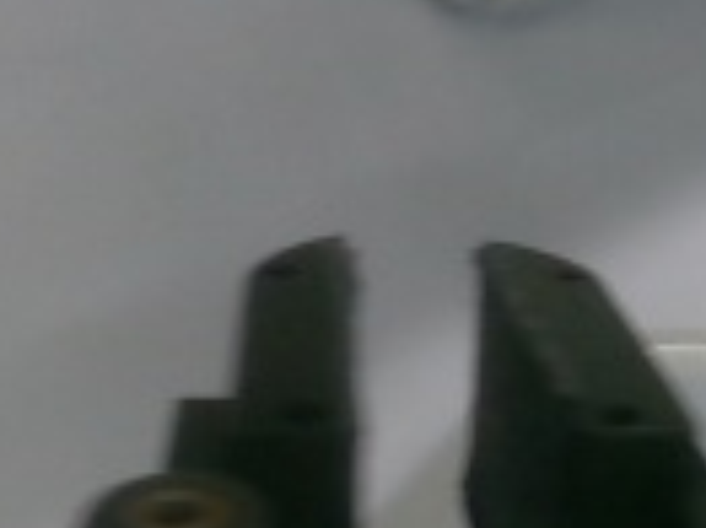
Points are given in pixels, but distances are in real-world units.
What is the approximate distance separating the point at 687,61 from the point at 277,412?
0.14 m

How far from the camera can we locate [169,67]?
0.19 meters

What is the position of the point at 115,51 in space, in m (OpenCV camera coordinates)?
(-0.037, -0.033, 0.187)

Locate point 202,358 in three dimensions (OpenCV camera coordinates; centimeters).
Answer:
(-2.3, 1.5, 17.6)

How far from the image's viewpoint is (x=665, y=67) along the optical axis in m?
0.20

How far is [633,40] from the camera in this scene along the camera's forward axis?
200 mm

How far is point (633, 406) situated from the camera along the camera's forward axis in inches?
3.30

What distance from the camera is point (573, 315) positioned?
98mm

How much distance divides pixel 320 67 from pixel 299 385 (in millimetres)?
111

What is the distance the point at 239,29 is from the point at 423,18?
30 mm

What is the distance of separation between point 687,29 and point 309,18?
0.209ft

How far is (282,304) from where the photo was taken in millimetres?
101

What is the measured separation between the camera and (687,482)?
81mm

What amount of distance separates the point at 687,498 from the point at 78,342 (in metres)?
0.11

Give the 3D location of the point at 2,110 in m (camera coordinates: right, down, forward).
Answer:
(-0.054, -0.023, 0.182)

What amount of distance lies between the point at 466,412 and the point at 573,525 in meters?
0.10

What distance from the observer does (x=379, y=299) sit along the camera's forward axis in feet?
0.60

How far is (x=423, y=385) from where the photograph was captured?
179 millimetres
